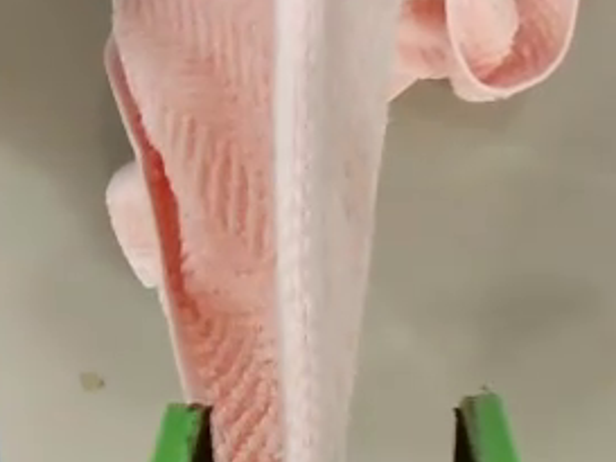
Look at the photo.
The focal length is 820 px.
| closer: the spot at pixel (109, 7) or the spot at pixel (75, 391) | the spot at pixel (109, 7) |
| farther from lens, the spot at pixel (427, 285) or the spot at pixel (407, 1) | the spot at pixel (427, 285) |
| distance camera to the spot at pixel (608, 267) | 50.6 cm |
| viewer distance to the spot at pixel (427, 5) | 44.1 cm |
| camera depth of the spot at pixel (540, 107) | 48.7 cm |
